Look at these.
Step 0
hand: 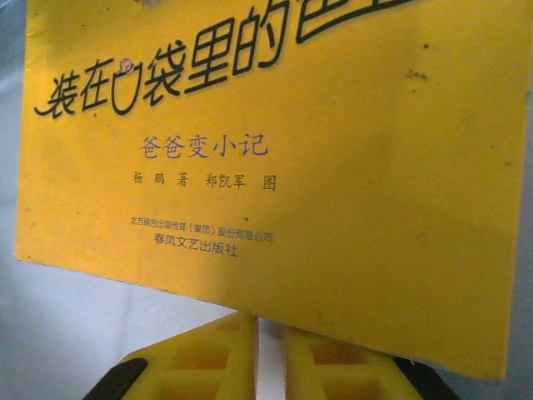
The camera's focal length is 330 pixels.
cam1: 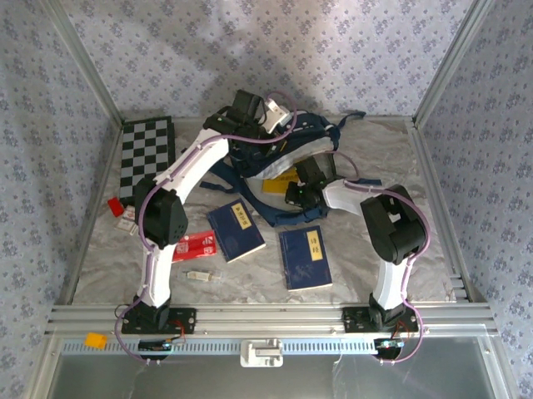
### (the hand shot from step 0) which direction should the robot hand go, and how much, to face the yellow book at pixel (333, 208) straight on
12 millimeters right and 42 millimeters up.

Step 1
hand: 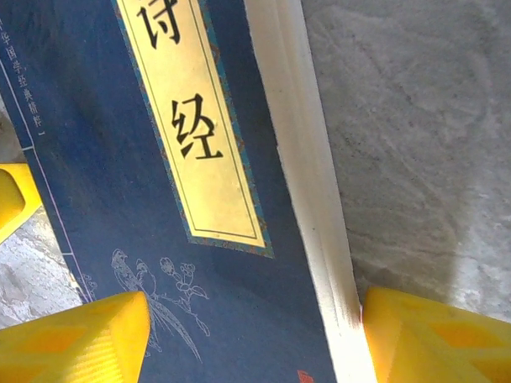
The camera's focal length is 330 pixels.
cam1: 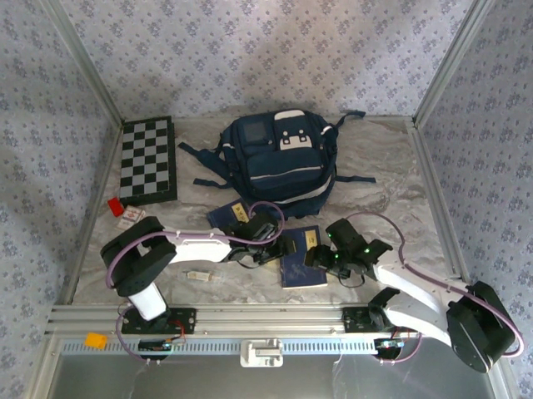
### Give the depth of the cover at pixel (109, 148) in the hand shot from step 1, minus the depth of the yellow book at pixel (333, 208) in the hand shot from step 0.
44 millimeters.

